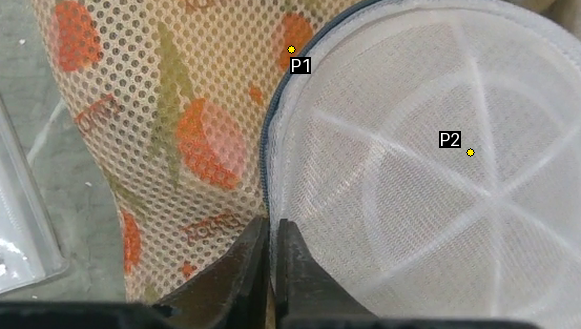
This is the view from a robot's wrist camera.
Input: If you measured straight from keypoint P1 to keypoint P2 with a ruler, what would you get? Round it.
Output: 7 cm
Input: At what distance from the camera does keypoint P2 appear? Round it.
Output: 16 cm
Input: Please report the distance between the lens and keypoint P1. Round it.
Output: 17 cm
